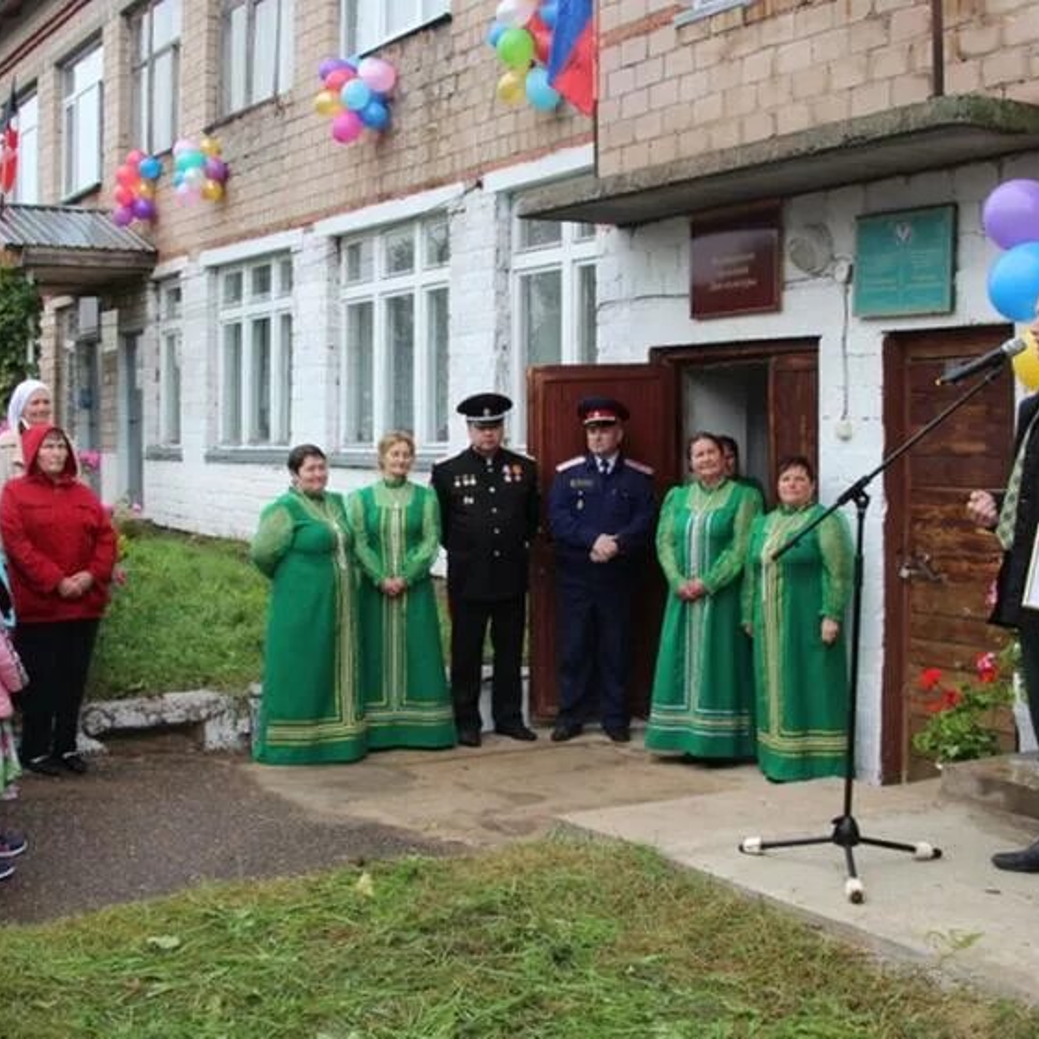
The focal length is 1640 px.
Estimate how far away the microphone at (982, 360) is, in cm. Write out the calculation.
Opposite edges: (937, 384), (1027, 342)
Actual size parallel to the image plane ≈ 28.2 cm
Apparent size = √((1027 − 937)² + (384 − 342)²) = 99 px
Depth = focal length × actual size / apparent size = 1640 × 28.2 / 99 = 467.2 cm
